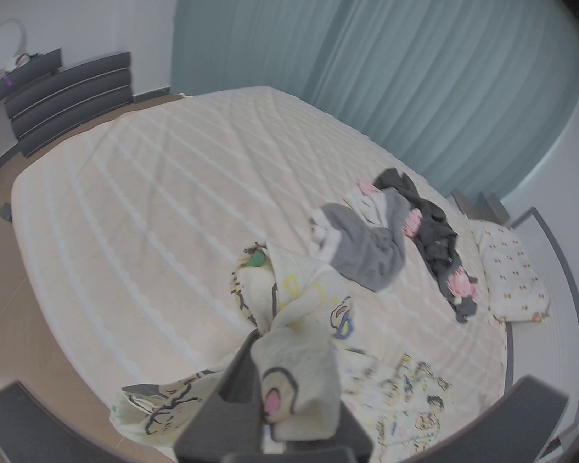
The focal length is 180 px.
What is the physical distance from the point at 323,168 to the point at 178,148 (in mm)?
440

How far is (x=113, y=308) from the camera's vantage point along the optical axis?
0.184m

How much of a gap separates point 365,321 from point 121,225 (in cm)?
49.1

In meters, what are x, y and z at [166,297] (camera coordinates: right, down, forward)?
(-0.182, 0.098, 0.228)

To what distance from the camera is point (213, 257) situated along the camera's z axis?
0.293 m

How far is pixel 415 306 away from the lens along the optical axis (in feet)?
1.264

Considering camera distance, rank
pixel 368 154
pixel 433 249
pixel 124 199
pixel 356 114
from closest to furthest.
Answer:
pixel 124 199, pixel 433 249, pixel 368 154, pixel 356 114

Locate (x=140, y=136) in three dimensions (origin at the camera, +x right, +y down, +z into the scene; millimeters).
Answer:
(-431, -287, 403)

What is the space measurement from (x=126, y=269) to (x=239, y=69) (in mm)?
1698

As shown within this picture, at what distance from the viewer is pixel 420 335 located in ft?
1.119

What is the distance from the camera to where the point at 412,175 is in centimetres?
93.0

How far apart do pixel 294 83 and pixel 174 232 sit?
4.631ft

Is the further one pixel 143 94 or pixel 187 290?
pixel 143 94

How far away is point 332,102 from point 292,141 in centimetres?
86.7

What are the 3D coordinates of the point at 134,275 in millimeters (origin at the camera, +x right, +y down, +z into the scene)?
(-241, 69, 223)

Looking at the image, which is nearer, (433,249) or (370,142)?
(433,249)

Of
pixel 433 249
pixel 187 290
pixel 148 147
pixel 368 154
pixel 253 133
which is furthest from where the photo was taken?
pixel 368 154

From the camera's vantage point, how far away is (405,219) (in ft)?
1.483

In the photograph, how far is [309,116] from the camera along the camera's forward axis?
0.884 m

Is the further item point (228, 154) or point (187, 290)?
point (228, 154)

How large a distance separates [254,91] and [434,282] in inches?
48.16

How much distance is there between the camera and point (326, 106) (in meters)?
1.194

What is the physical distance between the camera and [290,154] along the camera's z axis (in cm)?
56.7
